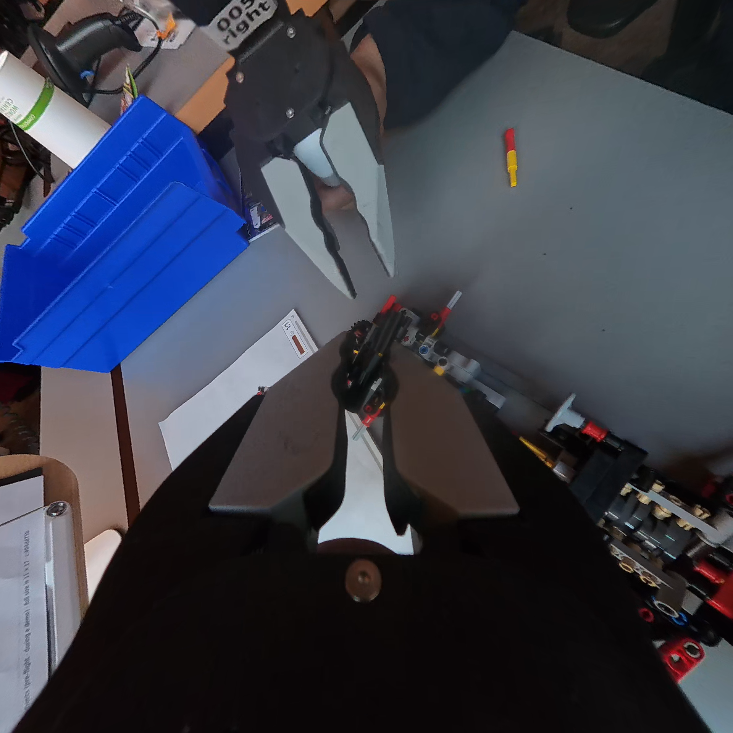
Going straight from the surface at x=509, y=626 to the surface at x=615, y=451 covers 13cm.
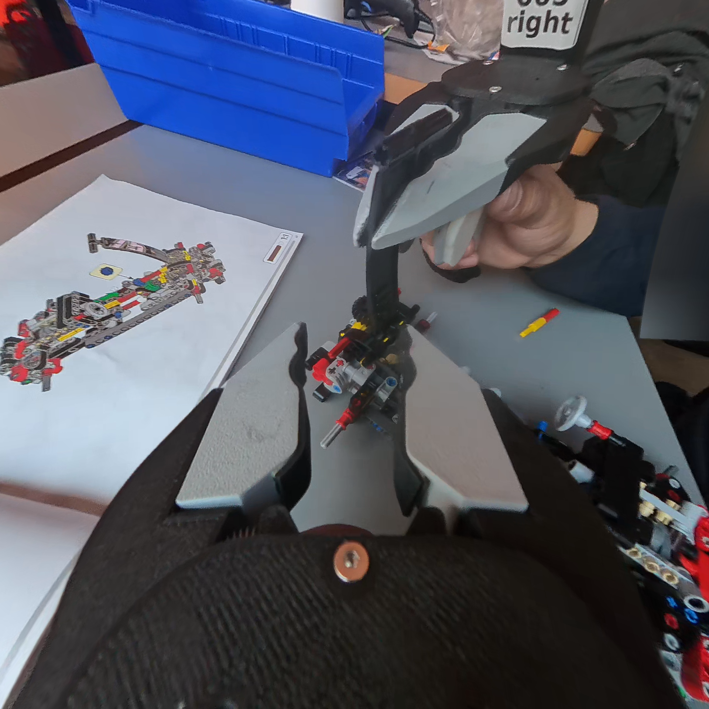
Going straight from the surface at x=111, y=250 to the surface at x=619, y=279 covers 42cm.
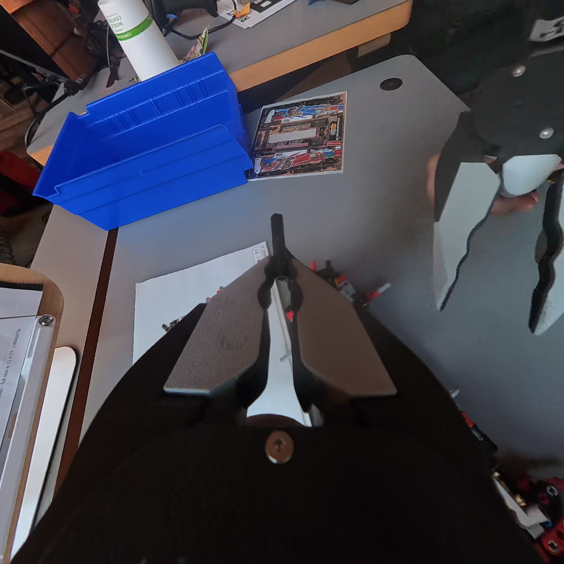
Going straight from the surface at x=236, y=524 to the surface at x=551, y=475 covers 26cm.
